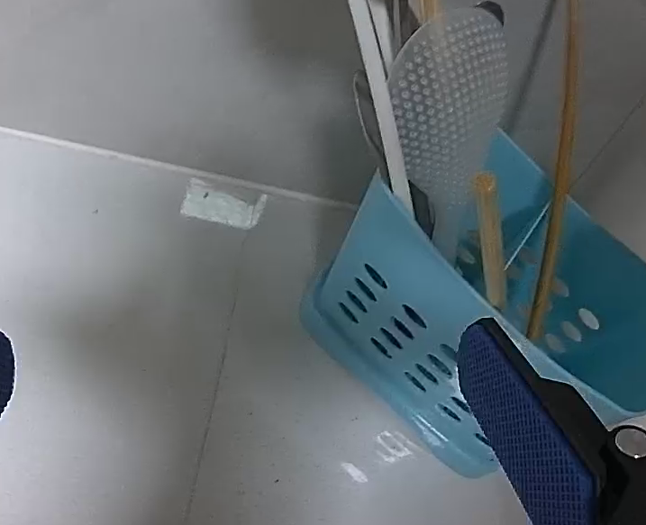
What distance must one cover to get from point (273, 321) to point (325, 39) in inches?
6.22

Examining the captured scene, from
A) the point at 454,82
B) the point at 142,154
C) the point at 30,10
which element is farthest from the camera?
the point at 142,154

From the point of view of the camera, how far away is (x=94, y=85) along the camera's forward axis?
0.950 ft

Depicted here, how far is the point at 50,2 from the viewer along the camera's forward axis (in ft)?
0.78

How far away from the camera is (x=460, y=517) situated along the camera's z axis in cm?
28.9

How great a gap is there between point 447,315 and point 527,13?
0.14 metres

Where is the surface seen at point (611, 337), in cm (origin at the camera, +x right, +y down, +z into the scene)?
(15.1, 4.3, 26.2)

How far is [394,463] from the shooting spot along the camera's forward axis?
0.30 metres

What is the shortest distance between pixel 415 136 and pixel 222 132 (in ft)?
0.52

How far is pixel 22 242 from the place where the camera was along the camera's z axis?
0.967ft

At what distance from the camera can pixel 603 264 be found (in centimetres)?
25.0

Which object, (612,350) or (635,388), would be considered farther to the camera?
(612,350)

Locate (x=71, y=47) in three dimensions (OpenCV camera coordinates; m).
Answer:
(-0.136, -0.116, 0.264)

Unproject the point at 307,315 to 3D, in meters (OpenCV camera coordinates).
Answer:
(-0.008, 0.030, 0.314)

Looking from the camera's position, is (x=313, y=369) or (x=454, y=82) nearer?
(x=454, y=82)

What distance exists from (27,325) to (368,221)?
19.3 centimetres

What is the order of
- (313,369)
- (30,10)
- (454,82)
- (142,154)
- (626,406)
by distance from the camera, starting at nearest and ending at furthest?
(454,82) < (626,406) < (30,10) < (313,369) < (142,154)

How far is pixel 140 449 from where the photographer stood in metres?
0.26

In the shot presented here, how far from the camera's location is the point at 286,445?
0.937 feet

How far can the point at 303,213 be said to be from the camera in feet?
1.18

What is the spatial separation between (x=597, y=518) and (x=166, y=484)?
0.23 metres

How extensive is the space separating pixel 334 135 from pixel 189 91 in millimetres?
87

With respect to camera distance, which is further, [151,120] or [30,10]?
[151,120]
